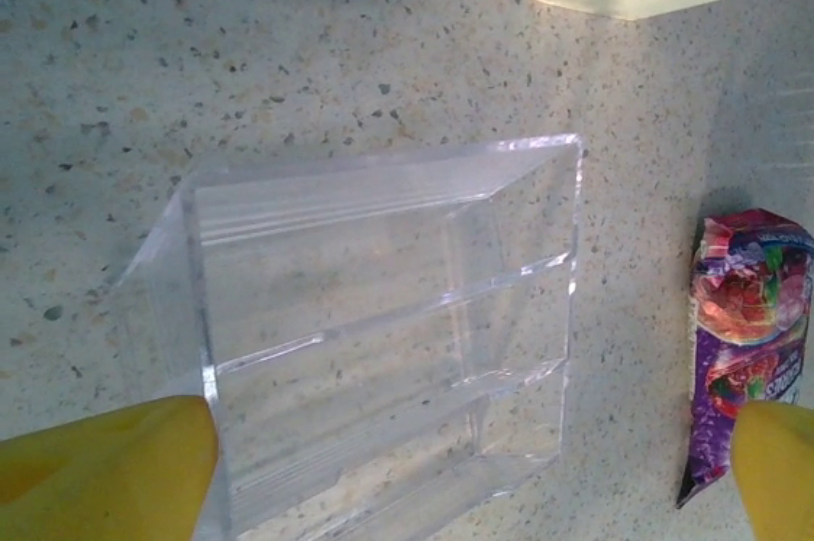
Estimate the left/right move needed to align the gripper with the snack packet.
15.3 centimeters to the right
How far should the end effector advance along its axis to be level with the snack packet?
19.6 centimeters
